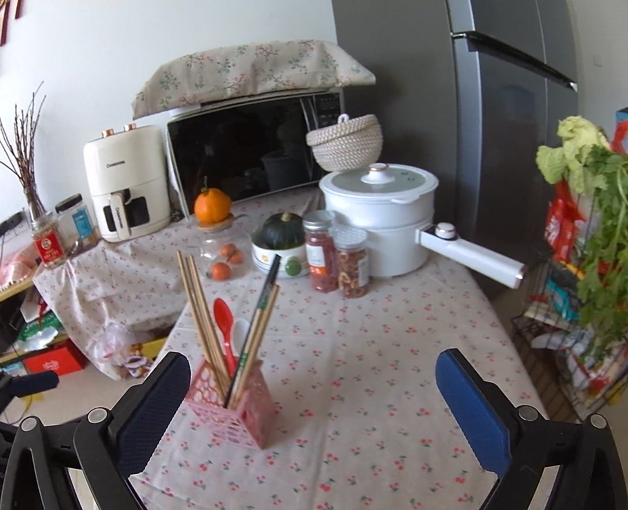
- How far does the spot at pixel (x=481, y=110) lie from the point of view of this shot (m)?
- roughly 0.507 meters
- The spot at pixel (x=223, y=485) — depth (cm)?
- roughly 25.4 centimeters
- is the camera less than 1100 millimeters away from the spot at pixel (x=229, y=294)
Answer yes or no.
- yes
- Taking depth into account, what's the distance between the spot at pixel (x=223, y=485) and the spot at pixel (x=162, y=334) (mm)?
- roughly 627 millimeters
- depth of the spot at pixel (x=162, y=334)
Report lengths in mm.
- roughly 771 millimeters
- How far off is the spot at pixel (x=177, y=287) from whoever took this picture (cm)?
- roughly 75.7 centimeters
